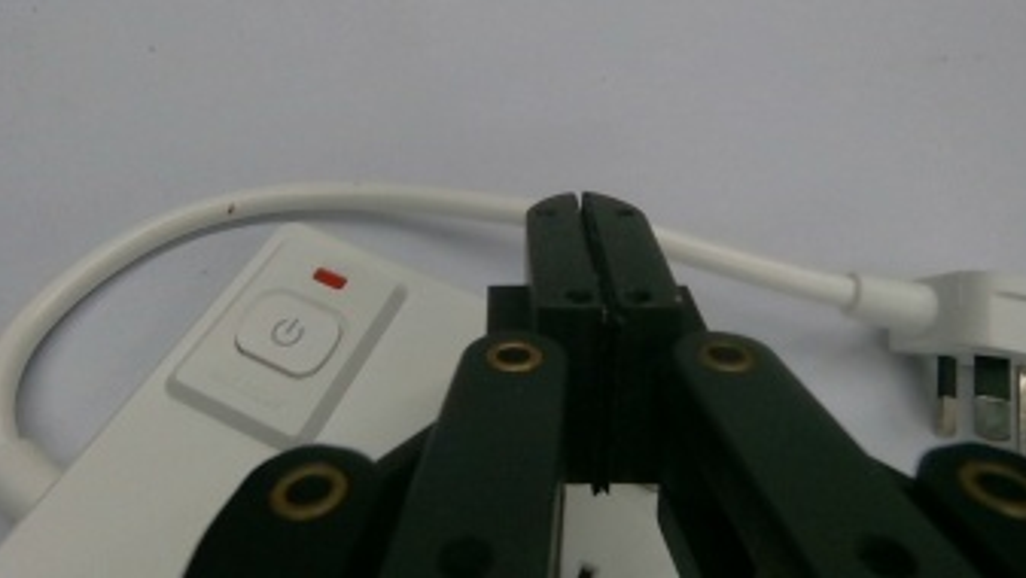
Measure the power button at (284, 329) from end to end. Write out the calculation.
Actual size: about 1.9 cm
Opposite edges: (246, 311), (331, 353)
Size in the image = sqrt((331 - 246)^2 + (353 - 311)^2) = 95 px
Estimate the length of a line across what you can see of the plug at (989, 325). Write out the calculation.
Actual size: about 3.0 cm
Opposite edges: (974, 411), (999, 274)
Size in the image = sqrt((999 - 974)^2 + (411 - 274)^2) = 139 px
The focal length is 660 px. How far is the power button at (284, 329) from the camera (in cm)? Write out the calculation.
Depth = focal length * actual size / size in the image = 660 * 1.9 / 95 = 13.2 cm
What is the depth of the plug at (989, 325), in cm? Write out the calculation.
Depth = focal length * actual size / size in the image = 660 * 3.0 / 139 = 14.2 cm
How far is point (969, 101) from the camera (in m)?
0.233
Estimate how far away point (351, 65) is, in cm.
21.7
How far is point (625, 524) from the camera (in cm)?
9.6
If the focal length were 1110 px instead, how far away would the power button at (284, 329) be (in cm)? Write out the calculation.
Depth = focal length * actual size / size in the image = 1110 * 1.9 / 95 = 22.2 cm
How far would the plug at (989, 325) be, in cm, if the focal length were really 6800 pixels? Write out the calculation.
Depth = focal length * actual size / size in the image = 6800 * 3.0 / 139 = 146.8 cm
